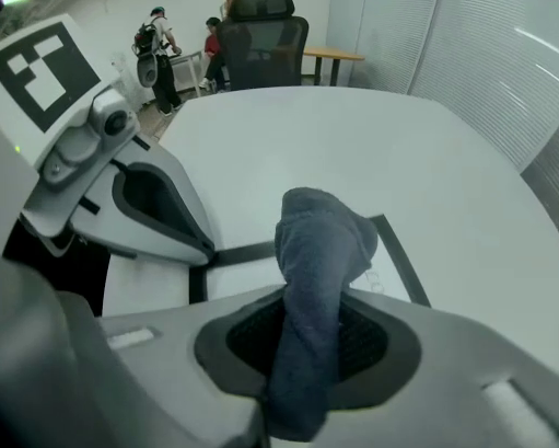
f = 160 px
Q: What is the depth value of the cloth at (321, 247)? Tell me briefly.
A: Close to 9.2 cm.
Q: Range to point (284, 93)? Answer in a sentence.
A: Its depth is about 36.7 cm.
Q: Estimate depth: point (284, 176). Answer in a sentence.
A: It's about 20.8 cm away.
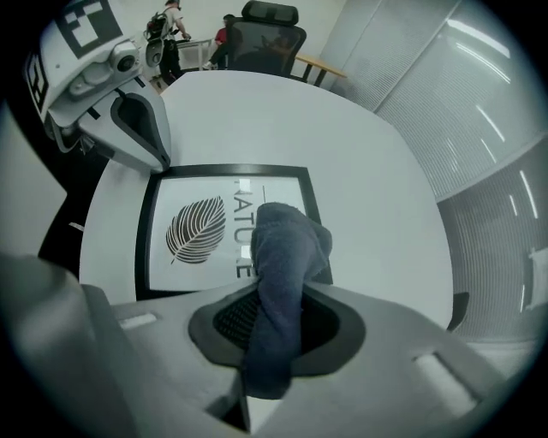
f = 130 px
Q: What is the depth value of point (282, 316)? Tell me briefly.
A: Close to 6.8 cm.
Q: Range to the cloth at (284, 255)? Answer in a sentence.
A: Its depth is about 8.9 cm.
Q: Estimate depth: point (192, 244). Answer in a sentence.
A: It's about 11.3 cm away.
